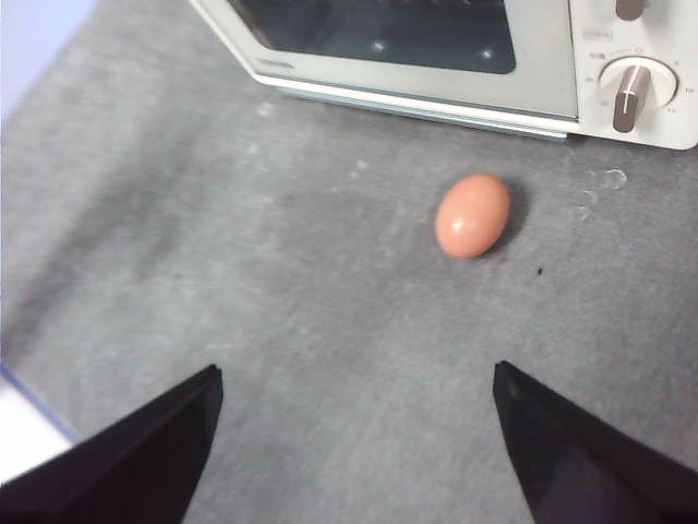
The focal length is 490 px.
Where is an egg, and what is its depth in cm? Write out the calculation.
Position in the image: (473, 210)
Endpoints: (458, 257), (486, 173)
Apparent size = √((486 − 458)² + (257 − 173)²) = 89 px
Physical size ≈ 5.8 cm
Depth = focal length × physical size ÷ apparent size = 490 × 5.8 ÷ 89 = 31.9 cm
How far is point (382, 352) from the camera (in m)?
0.331
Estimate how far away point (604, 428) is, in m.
0.087
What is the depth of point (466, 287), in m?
0.326
